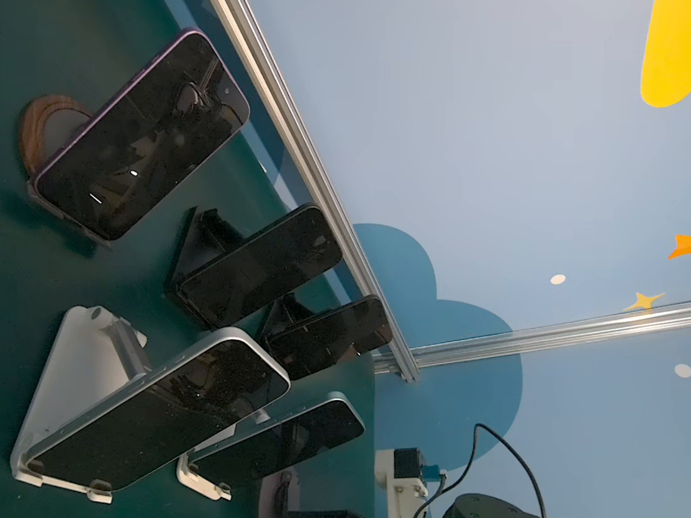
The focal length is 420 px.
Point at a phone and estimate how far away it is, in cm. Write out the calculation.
Location: (172, 117)
Opposite edges: (62, 216), (225, 68)
Size in the image = √((225 − 62)² + (216 − 68)²) = 220 px
Actual size ≈ 14.3 cm
Depth = focal length × actual size / size in the image = 420 × 14.3 / 220 = 27.3 cm
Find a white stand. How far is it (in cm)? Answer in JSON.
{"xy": [85, 371], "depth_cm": 28.0}
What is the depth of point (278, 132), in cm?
51.4
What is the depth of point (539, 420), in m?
0.801
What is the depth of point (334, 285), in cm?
76.8
